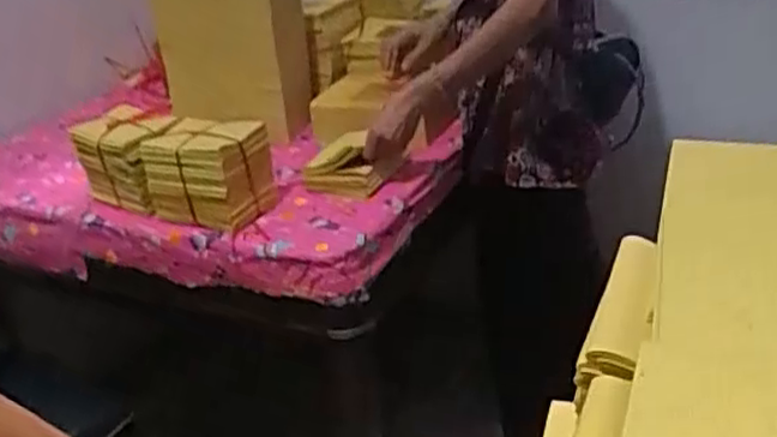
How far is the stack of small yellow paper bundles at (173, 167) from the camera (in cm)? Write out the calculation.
Edge pixels: (76, 155), (274, 180)
Real size ≈ 31.7 cm
Size in pixels = √((274 - 76)² + (180 - 155)²) = 200 px
Focal length ≈ 820 px
Depth = focal length × real size / size in pixels = 820 × 31.7 / 200 = 130.0 cm
